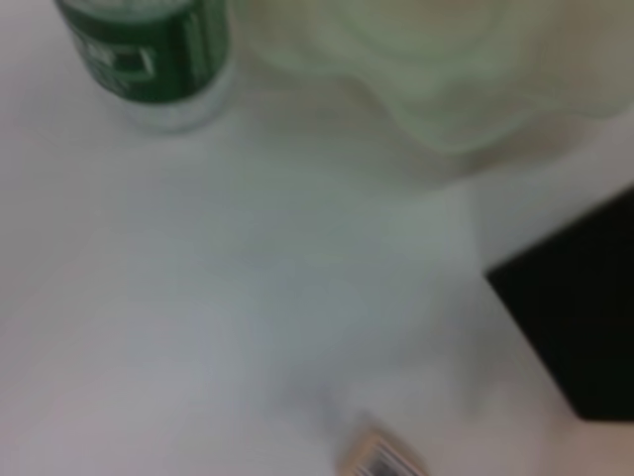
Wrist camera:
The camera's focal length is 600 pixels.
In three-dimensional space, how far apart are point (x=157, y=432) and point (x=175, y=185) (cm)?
approximately 10.0 centimetres
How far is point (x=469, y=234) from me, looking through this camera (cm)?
approximately 26.6 centimetres
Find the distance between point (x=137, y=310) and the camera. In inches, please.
approximately 9.5 inches
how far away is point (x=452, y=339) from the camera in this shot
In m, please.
approximately 0.252 metres
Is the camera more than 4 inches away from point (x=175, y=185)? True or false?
true
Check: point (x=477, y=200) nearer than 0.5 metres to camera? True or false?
true
